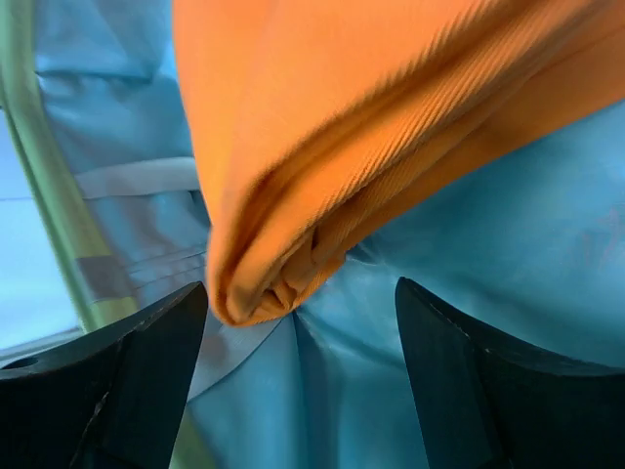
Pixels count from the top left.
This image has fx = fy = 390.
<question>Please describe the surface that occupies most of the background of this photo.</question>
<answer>The surface is a blue, slightly shiny and wrinkled sheet-like material.</answer>
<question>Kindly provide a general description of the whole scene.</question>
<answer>A folded piece of orange ribbed fabric extends from the upper part of the view down to a point between two black gripper fingers. Beneath it is a shiny, wrinkled blue material, with grey strips and a green band visible towards the left. The image is somewhat blurred.</answer>
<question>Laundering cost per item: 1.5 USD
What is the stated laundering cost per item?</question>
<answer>1.5 USD</answer>
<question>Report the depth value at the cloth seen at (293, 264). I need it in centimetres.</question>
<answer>It's about 14.6 centimetres away.</answer>
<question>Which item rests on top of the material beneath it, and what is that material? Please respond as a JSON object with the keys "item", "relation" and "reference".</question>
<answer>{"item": "orange ribbed fabric", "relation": "on", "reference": "blue shiny material"}</answer>
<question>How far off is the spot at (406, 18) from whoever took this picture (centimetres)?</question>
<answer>That's 8.6 centimetres.</answer>
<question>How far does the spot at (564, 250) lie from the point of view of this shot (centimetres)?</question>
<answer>13.5 centimetres or so.</answer>
